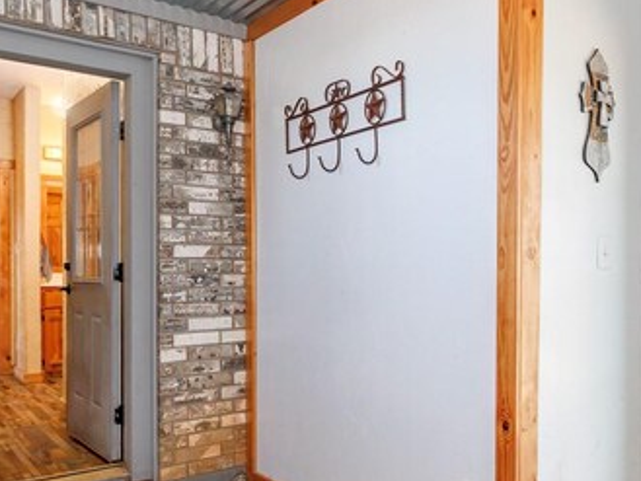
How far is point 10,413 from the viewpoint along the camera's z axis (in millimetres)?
5544

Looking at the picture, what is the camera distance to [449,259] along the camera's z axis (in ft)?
7.87

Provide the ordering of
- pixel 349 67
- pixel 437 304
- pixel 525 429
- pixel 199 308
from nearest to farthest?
pixel 525 429
pixel 437 304
pixel 349 67
pixel 199 308

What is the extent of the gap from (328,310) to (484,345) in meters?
1.06

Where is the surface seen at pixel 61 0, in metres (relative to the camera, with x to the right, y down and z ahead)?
(-1.24, -1.17, 3.58)

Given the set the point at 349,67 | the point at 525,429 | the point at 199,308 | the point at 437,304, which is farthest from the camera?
the point at 199,308

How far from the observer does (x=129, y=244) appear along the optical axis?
12.4 feet

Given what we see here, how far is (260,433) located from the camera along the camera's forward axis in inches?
148

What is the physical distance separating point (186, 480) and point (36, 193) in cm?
447

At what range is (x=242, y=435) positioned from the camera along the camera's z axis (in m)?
3.88

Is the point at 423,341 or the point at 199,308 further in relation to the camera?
the point at 199,308

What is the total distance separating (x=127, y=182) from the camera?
3773 mm

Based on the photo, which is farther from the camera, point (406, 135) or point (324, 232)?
point (324, 232)

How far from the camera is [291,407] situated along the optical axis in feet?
11.3

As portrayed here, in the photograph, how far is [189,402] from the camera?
376 centimetres

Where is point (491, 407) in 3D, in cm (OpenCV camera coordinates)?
(58, 57, 218)

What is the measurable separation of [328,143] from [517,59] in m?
1.21

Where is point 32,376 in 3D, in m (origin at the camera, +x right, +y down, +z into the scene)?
(-2.77, 1.35, 7.05)

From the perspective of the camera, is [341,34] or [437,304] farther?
[341,34]

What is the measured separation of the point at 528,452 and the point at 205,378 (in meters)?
2.17

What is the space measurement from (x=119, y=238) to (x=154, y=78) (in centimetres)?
89

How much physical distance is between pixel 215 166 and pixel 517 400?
2.37 meters

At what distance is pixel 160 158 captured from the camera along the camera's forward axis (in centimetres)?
376
